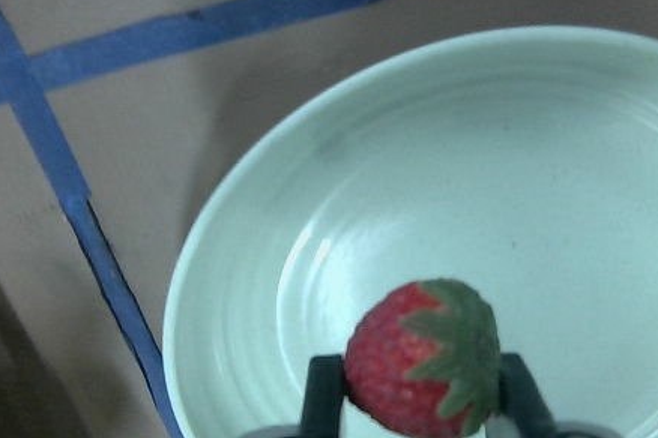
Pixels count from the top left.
### Question for the scene: gripper goes 43 mm ahead in its facing direction — is the plate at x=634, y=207 still beyond it? Return a boolean.
true

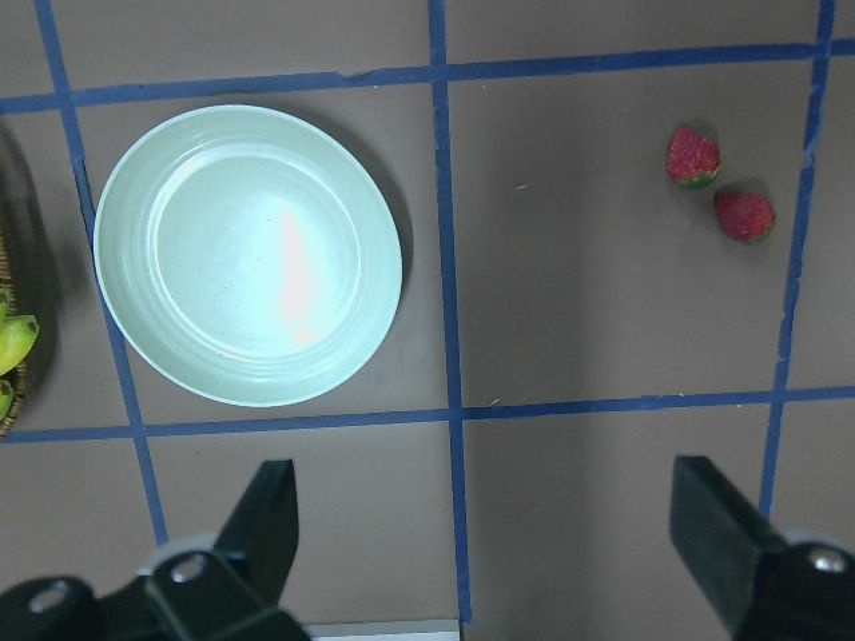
### Question for the scene: gripper goes 600 mm ahead in its facing direction — is the plate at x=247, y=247 still beyond it? Return a boolean.
false

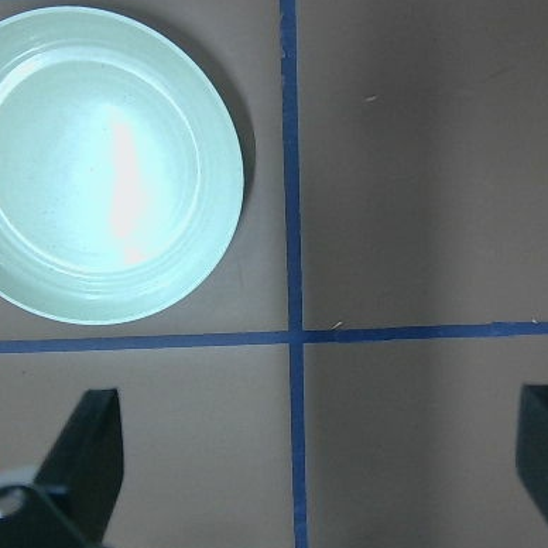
### Question for the scene: gripper goes 220 mm ahead in its facing direction — is the plate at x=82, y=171 still beyond it? Return a boolean.
true

